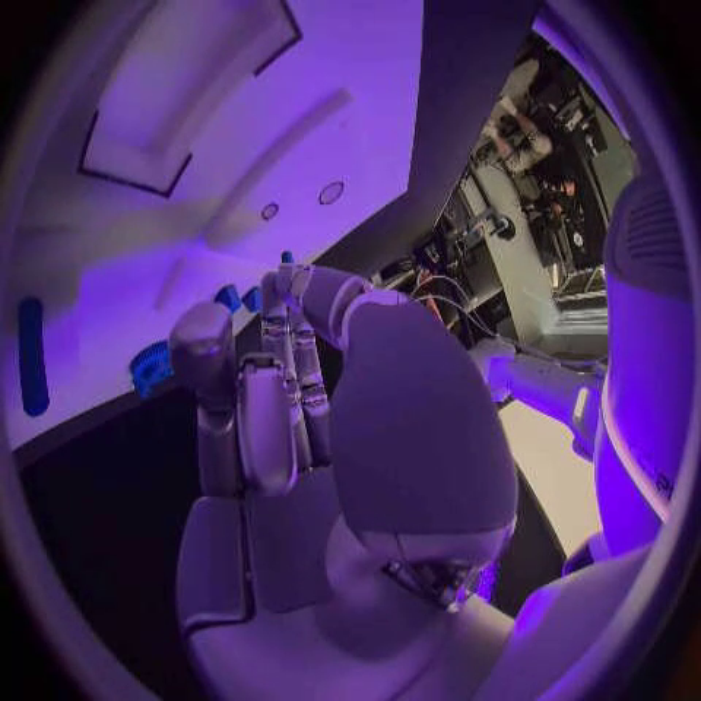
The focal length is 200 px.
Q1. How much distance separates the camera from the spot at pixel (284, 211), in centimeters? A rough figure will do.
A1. About 13 cm.

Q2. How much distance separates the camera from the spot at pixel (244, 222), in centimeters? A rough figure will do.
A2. About 11 cm.

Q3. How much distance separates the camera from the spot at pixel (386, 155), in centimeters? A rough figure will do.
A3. About 13 cm.

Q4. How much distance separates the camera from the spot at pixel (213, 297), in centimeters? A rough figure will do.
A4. About 16 cm.

